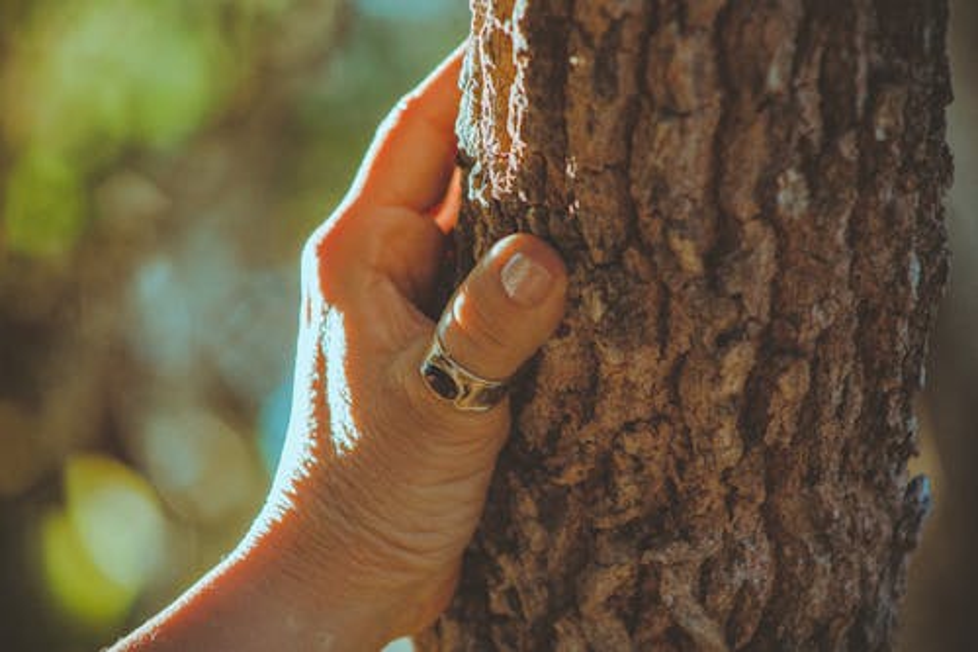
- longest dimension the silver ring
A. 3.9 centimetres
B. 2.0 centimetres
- B
